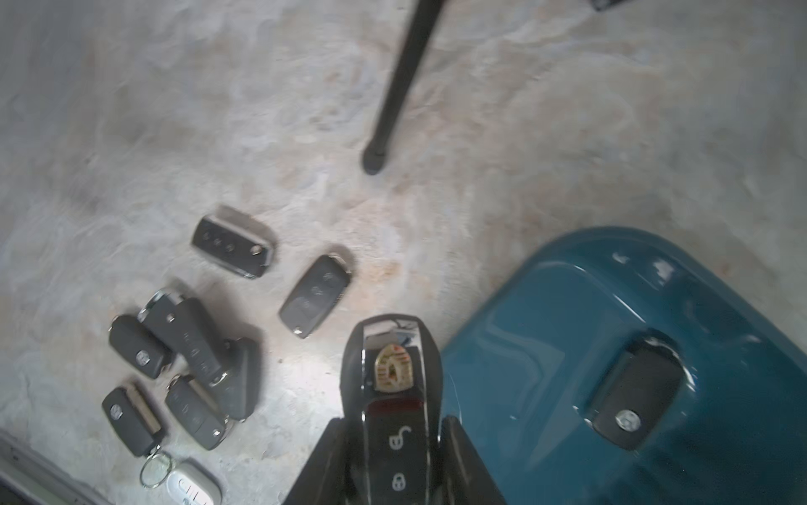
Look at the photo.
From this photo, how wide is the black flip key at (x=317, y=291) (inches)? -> 1.4 in
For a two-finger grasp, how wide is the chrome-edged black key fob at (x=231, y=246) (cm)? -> 3.5 cm
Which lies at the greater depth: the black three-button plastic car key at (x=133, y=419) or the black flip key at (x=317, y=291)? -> The black three-button plastic car key
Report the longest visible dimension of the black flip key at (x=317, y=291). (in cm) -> 6.8 cm
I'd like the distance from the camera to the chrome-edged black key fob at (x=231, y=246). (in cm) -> 24.1 cm
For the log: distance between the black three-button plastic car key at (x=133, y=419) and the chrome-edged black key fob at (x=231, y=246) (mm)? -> 194 mm
